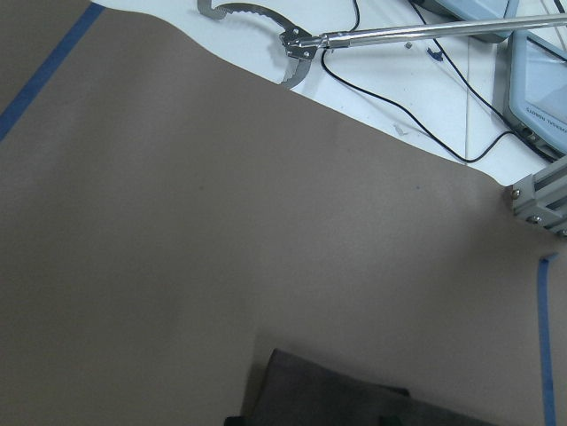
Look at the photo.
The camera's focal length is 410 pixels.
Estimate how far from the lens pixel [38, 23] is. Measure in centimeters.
Close to 28.3 centimeters.

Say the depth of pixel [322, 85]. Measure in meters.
About 0.498 meters.

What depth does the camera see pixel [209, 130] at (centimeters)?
29.2 centimeters.

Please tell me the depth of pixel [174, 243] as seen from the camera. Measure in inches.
Roughly 9.8 inches.

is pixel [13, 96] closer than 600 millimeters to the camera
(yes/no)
yes

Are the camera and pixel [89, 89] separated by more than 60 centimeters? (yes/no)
no

